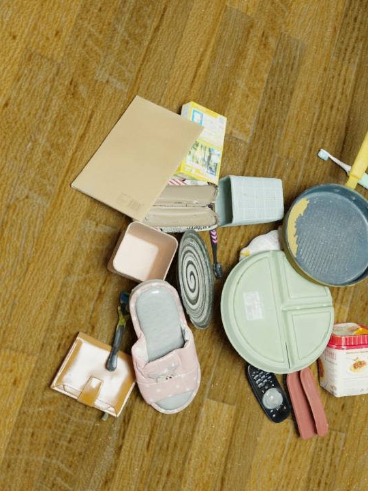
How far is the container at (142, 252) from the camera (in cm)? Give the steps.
Opposite edges: (116, 243), (170, 265)
Actual size across the line of sight ~ 10.1 cm
Size in pixels = sqrt((170 - 116)**2 + (265 - 243)**2) = 58 px
Focal length ~ 630 px
Distance from the camera = focal length * actual size / size in pixels = 630 * 10.1 / 58 = 109.7 cm
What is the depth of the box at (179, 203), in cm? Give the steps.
Opposite edges: (140, 220), (218, 220)
Actual size across the line of sight ~ 14.2 cm
Size in pixels = 218 - 140 = 78 px
Distance from the camera = focal length * actual size / size in pixels = 630 * 14.2 / 78 = 114.7 cm
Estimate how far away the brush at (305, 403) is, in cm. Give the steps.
Opposite edges: (304, 367), (323, 436)
Actual size across the line of sight ~ 13.8 cm
Size in pixels = sqrt((323 - 304)**2 + (436 - 367)**2) = 72 px
Distance from the camera = focal length * actual size / size in pixels = 630 * 13.8 / 72 = 120.8 cm
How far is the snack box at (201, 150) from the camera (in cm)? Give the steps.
Opposite edges: (202, 106), (192, 180)
Actual size across the line of sight ~ 14.0 cm
Size in pixels = sqrt((202 - 192)**2 + (180 - 106)**2) = 75 px
Distance from the camera = focal length * actual size / size in pixels = 630 * 14.0 / 75 = 117.6 cm
